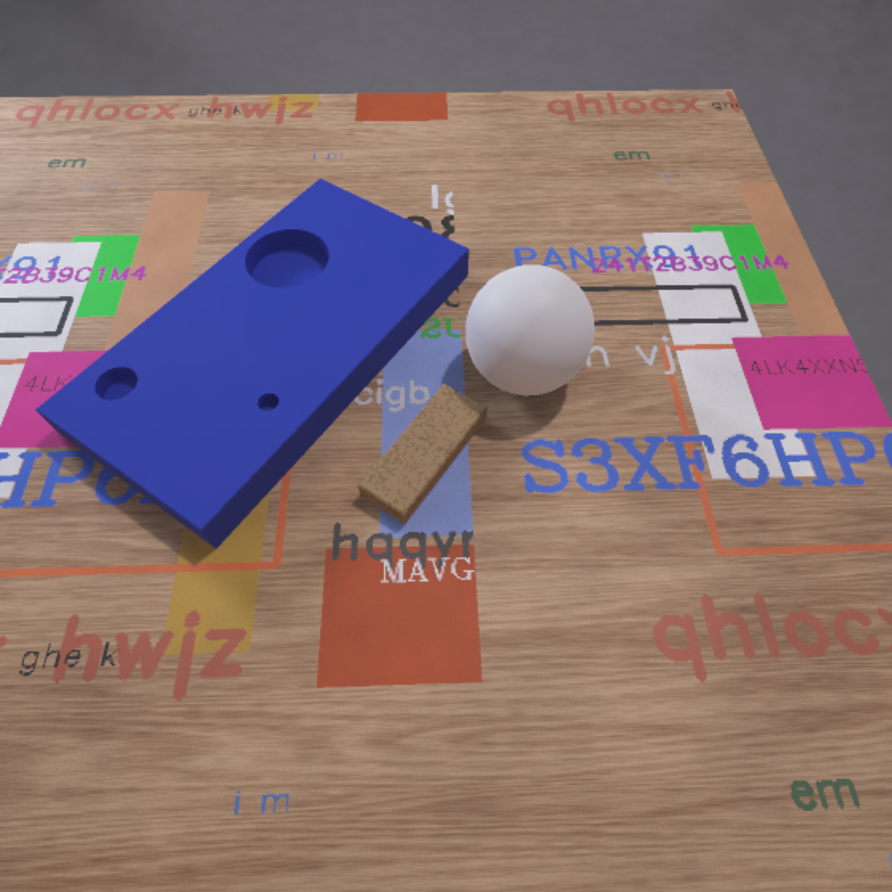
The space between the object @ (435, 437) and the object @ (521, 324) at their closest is 0.01 meters.
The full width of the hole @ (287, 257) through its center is 0.04 meters.
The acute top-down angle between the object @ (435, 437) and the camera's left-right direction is 56 degrees.
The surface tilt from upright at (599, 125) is 90 degrees.
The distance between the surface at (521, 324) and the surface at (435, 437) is 0.06 meters.
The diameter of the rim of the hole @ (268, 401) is 0.01 meters.
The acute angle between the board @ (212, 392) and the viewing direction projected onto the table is 33 degrees.
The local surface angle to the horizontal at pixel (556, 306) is 25 degrees.
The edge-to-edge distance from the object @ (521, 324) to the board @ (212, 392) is 0.03 meters.
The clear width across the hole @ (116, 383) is 0.02 meters.
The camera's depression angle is 59 degrees.
